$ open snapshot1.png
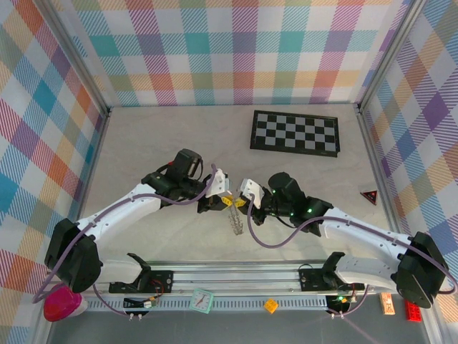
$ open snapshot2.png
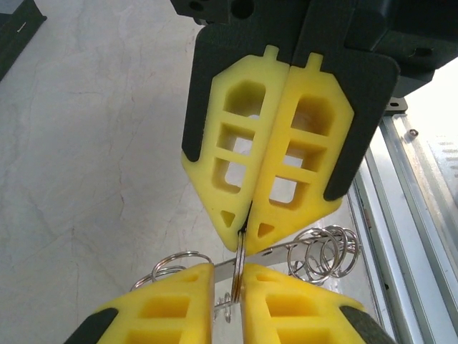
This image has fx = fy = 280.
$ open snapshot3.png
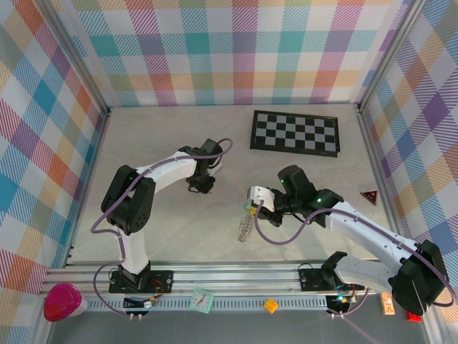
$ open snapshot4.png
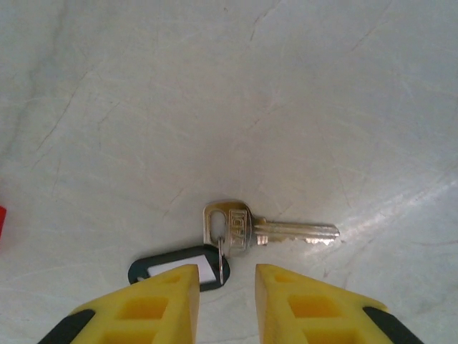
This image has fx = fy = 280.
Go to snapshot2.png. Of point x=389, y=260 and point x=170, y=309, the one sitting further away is point x=389, y=260.
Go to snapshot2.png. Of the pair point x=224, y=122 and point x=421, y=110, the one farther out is point x=421, y=110.
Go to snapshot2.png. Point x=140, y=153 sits 32 cm from the camera.
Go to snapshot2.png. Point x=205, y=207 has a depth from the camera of 9 cm.
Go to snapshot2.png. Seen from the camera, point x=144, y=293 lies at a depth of 7 cm.
